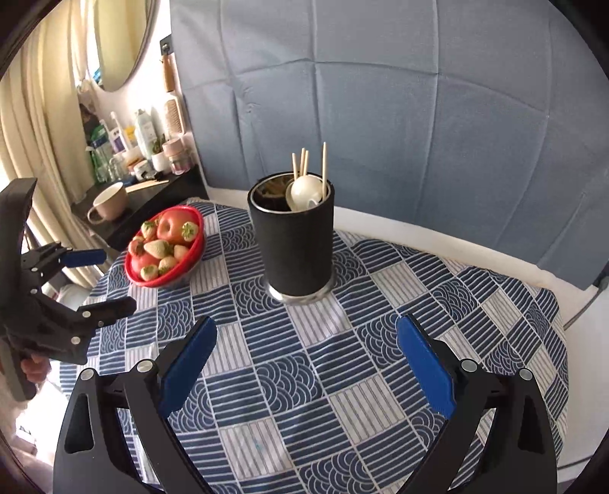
### Need the camera-distance difference: point (361, 156) minus point (182, 230). Measure in centimeters. Leave out the unit.
5.3

### What distance separates point (406, 63) from the camera? Measure in centimeters. Leave out the unit.
24.6

### How much distance separates the camera from point (364, 63)? Measure in centimeters. Leave out the unit.
27.5

